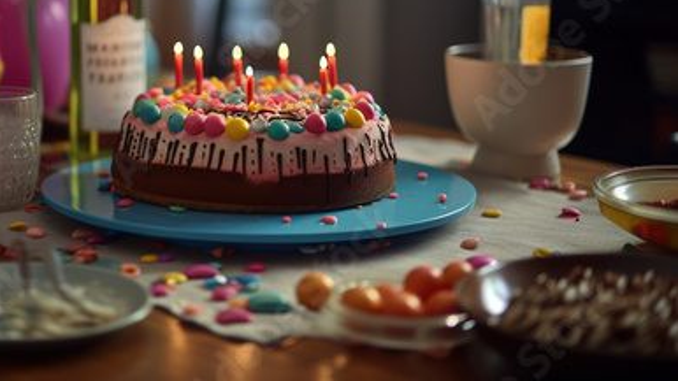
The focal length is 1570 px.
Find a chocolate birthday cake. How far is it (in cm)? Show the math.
Position in the image: (257, 146)
Edge pixels: (116, 150), (394, 150)
Size in pixels = 394 − 116 = 278 px
True size ≈ 23.2 cm
Depth = focal length × true size ÷ size in pixels = 1570 × 23.2 ÷ 278 = 131.0 cm
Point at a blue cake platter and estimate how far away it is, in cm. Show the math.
Position in the image: (262, 227)
Edge pixels: (44, 199), (466, 209)
Size in pixels = √((466 − 44)² + (209 − 199)²) = 422 px
True size ≈ 34.4 cm
Depth = focal length × true size ÷ size in pixels = 1570 × 34.4 ÷ 422 = 128.0 cm
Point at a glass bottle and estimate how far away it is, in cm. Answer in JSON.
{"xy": [104, 23], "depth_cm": 152.7}
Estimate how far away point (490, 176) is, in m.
1.500
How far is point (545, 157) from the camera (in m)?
1.489
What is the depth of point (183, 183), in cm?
131.3
